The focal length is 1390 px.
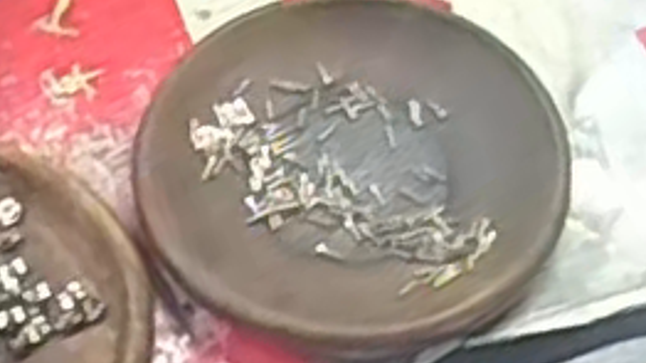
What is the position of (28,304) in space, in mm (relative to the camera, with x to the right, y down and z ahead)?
(-76, 32, 355)

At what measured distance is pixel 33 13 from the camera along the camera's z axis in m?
0.423

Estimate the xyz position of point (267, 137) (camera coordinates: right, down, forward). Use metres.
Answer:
(-0.016, -0.012, 0.391)

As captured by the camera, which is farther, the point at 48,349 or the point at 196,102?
the point at 196,102

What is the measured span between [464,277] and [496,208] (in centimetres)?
2.3

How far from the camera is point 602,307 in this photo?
364mm

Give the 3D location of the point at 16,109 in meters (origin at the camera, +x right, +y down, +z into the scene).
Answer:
(-0.090, -0.021, 0.402)

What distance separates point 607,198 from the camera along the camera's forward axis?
0.384 metres

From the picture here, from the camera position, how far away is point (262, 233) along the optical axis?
0.375 metres

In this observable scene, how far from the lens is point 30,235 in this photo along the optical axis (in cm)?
36.8

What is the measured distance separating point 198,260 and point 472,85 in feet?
0.314

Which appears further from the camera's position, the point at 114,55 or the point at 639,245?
the point at 114,55

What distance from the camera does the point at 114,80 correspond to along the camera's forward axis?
408mm

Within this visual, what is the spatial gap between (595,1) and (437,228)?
10.2cm

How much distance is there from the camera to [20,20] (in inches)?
16.61

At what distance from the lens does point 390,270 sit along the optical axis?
14.39 inches

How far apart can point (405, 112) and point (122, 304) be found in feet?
0.334

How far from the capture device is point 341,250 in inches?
14.66

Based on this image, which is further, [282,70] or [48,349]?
[282,70]

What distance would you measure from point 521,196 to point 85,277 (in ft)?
0.384
